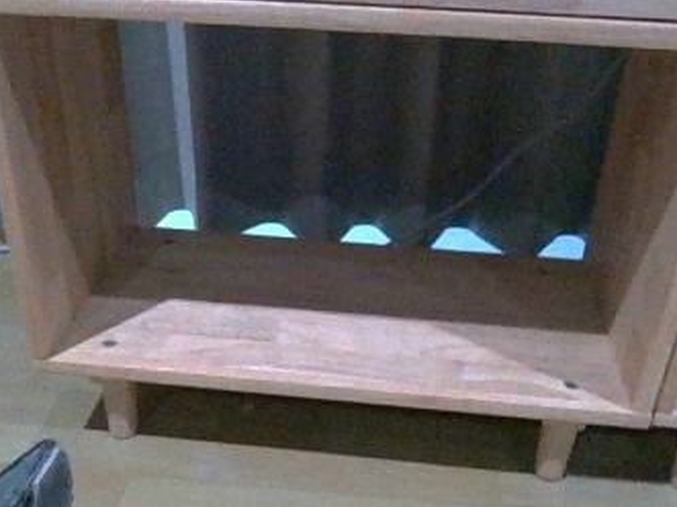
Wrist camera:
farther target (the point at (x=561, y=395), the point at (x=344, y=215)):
The point at (x=344, y=215)
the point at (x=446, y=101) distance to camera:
94.1 cm
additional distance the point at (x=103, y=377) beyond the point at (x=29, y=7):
18.0 cm
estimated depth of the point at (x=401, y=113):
94.7 cm
